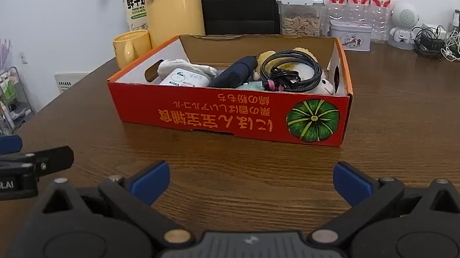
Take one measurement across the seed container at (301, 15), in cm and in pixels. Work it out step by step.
True span ≈ 11.6 cm
Edge pixels: (279, 14), (326, 14)
Span in the image = 326 - 279 = 47 px
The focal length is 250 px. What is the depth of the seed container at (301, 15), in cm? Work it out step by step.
Distance = focal length * true span / span in the image = 250 * 11.6 / 47 = 61.7 cm
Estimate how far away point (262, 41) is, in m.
0.474
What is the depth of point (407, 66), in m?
0.496
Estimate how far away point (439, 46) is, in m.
0.554
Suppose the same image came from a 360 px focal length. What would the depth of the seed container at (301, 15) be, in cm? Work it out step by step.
Distance = focal length * true span / span in the image = 360 * 11.6 / 47 = 88.9 cm
